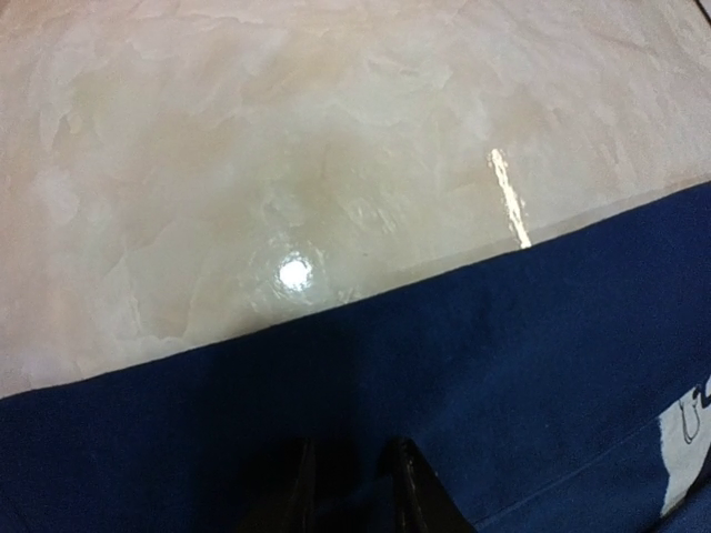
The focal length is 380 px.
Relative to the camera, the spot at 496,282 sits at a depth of 11.4 centimeters.
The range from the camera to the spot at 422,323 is 10.8 centimeters.
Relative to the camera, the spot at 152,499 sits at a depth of 8.6 centimeters.
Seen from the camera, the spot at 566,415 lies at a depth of 11.0 centimeters.
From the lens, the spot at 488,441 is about 10.4 centimeters away.
